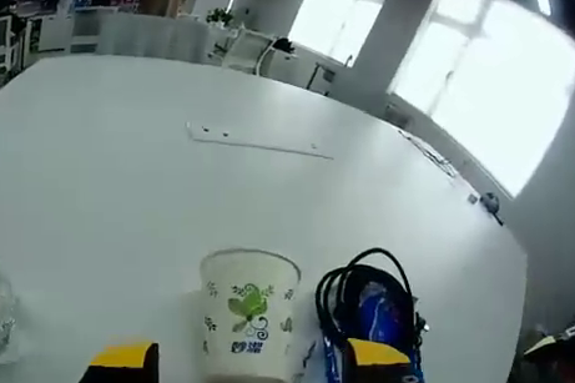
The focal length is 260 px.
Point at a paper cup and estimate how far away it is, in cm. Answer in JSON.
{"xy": [250, 285], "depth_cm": 15.4}
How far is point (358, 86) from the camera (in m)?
1.68
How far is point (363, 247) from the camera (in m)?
0.33
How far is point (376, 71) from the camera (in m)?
2.36
